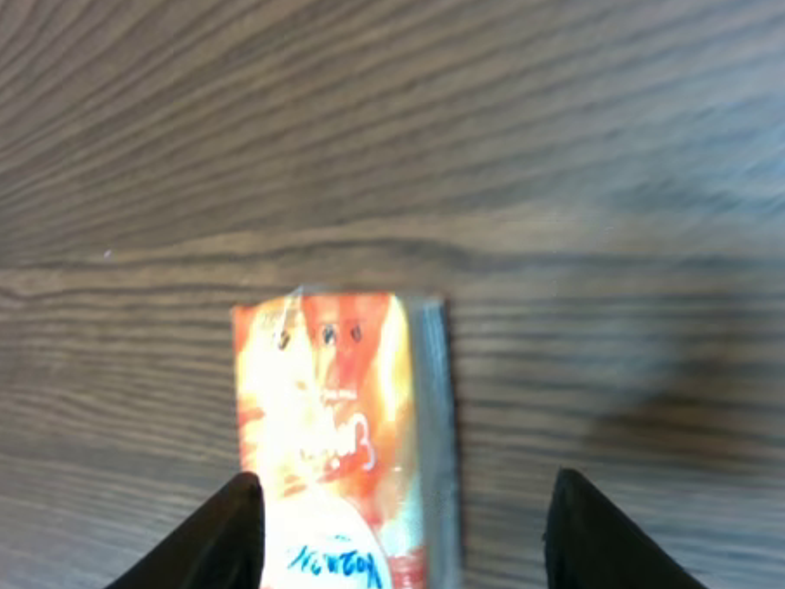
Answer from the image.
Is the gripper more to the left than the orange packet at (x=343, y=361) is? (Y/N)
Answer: N
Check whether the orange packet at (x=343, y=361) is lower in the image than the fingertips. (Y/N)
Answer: N
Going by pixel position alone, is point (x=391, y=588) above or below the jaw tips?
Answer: below
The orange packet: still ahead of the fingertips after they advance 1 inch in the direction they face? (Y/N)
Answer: Y
